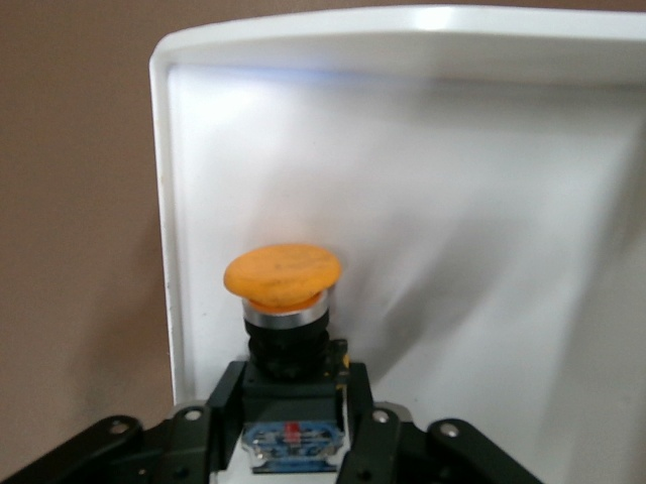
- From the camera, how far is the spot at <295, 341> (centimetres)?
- 13.3 cm
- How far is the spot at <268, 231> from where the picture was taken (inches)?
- 6.3 in
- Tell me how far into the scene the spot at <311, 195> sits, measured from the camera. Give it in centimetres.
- 15.4 cm
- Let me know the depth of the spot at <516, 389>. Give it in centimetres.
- 17.4 cm
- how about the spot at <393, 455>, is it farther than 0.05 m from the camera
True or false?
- true
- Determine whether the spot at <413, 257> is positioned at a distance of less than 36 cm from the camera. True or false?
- true
